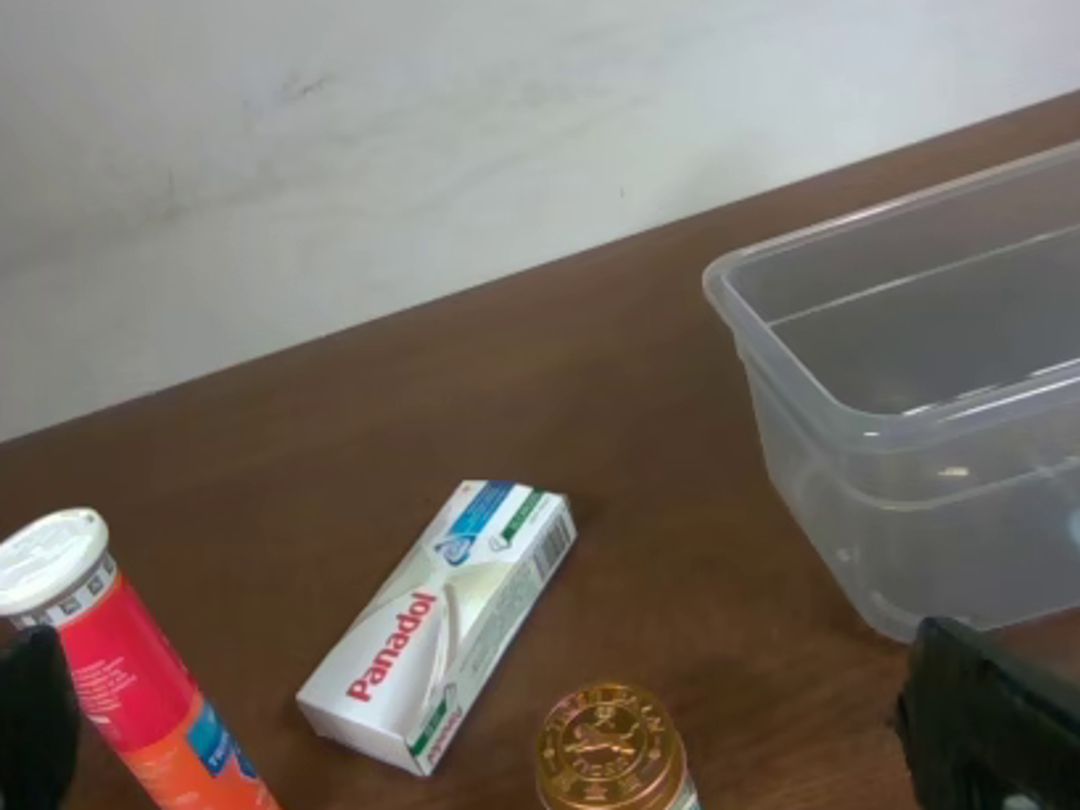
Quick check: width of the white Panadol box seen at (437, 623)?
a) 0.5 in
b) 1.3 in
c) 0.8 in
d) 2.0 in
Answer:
d
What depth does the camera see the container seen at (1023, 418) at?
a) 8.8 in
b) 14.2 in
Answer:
a
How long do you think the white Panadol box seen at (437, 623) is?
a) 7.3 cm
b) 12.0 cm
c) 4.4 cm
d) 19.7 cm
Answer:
b
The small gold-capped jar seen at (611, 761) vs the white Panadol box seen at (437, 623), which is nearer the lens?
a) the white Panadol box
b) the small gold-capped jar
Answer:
b
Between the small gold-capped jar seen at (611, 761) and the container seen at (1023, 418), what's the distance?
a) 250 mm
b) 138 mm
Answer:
b
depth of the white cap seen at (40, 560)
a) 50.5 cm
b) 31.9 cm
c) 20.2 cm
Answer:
c
